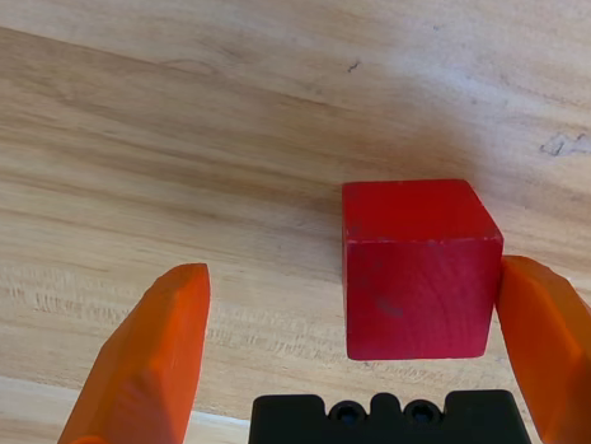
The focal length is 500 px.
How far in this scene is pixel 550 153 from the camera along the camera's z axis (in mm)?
153

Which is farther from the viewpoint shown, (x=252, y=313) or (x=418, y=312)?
(x=252, y=313)

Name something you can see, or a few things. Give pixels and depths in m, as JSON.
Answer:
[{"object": "cube", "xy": [418, 266], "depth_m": 0.117}]

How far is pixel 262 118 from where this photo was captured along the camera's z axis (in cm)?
15.4

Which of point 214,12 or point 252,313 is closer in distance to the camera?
point 214,12

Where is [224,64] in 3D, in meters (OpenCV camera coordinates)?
(-0.020, -0.045, 0.148)

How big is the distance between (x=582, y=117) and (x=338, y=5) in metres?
0.080

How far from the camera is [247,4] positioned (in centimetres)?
14.0

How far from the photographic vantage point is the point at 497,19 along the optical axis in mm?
138

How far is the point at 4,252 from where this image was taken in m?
0.181

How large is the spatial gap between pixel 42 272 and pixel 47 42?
81 mm

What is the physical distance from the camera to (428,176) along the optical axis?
0.159 meters

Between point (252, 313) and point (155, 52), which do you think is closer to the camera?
point (155, 52)

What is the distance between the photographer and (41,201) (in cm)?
17.1

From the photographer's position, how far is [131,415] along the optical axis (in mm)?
93

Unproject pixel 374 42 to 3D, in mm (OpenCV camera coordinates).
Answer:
(22, -50, 143)

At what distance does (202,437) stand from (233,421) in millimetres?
18

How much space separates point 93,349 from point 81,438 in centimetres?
12.8
